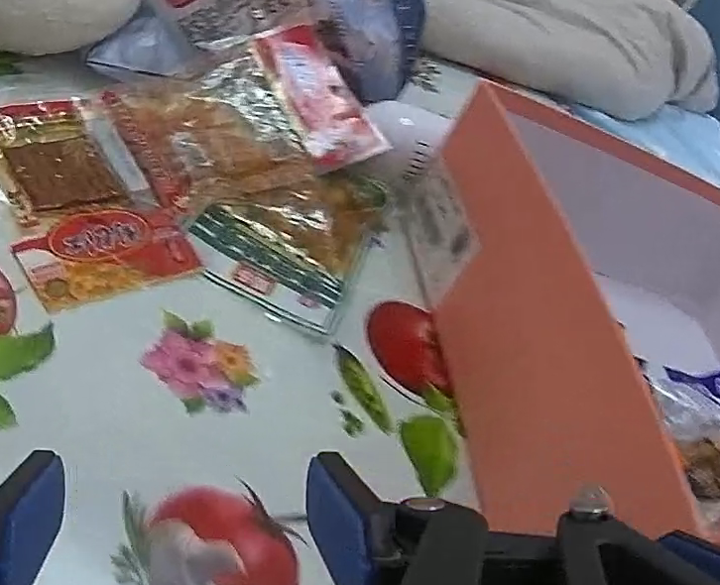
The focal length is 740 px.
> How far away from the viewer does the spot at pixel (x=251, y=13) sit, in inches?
about 18.7 inches
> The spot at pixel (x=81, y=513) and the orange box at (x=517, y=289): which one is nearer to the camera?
the spot at pixel (x=81, y=513)
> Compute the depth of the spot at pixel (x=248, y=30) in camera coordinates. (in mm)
about 479 millimetres
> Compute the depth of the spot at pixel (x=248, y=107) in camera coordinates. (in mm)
about 456 millimetres
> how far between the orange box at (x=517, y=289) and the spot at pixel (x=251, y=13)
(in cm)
about 25.8 centimetres
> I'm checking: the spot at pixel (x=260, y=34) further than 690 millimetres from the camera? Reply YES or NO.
NO
